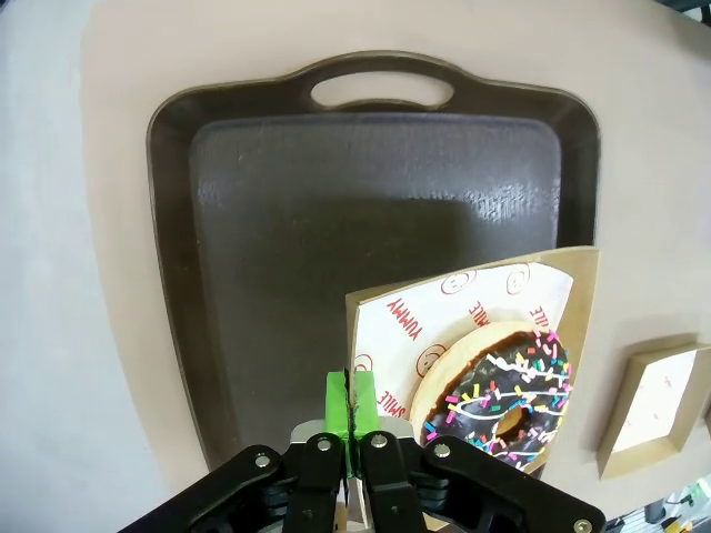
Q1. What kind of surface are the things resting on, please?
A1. A plain, light-colored surface.

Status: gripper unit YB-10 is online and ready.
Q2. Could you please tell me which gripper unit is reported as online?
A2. The gripper unit reported as online is YB-10.

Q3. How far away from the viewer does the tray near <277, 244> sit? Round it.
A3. Roughly 26 centimeters

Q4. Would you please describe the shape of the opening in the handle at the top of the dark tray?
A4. The opening is a long, rounded oval.

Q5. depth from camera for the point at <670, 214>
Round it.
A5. Roughly 27 centimeters

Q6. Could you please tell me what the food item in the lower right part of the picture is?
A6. It is a donut with dark icing and colorful sprinkles.

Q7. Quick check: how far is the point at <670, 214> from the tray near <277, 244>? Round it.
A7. Roughly 32 centimeters

